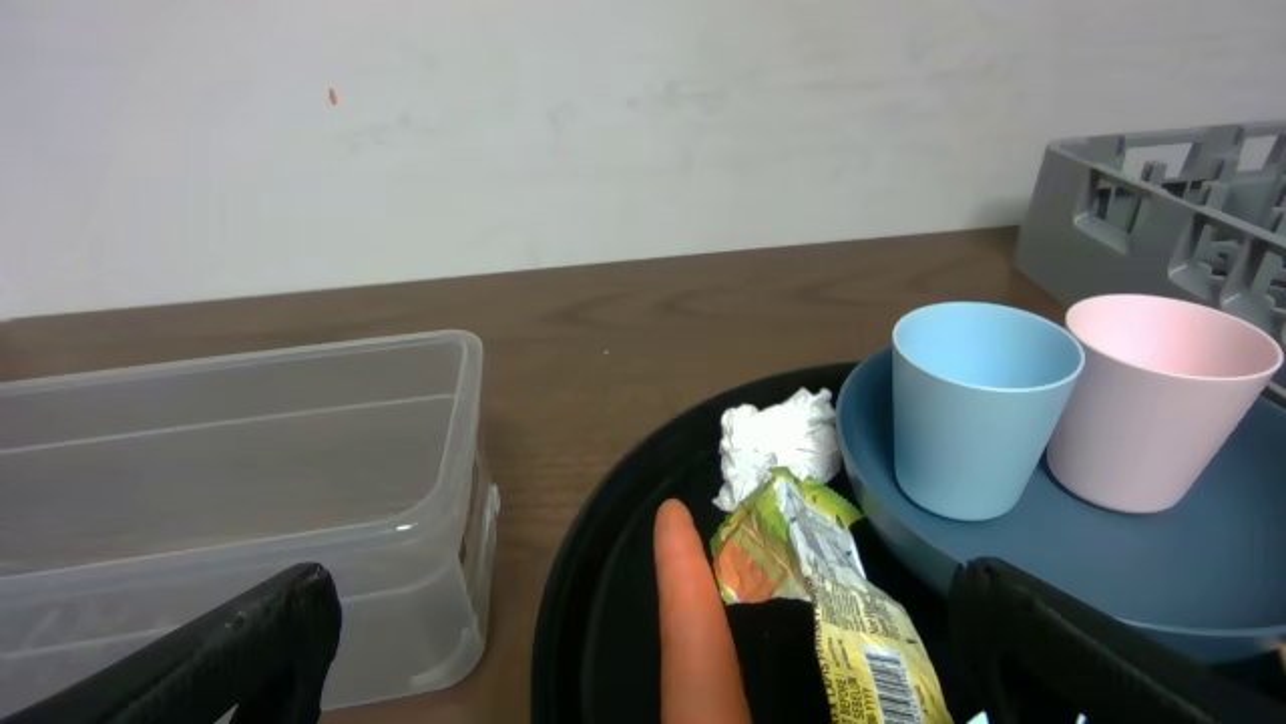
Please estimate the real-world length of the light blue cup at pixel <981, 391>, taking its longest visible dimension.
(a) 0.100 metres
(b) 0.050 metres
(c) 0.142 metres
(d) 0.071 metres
(a)

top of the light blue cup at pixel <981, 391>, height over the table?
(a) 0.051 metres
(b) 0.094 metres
(b)

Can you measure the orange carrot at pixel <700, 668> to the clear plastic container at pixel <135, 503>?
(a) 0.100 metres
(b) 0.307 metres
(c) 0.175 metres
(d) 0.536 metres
(b)

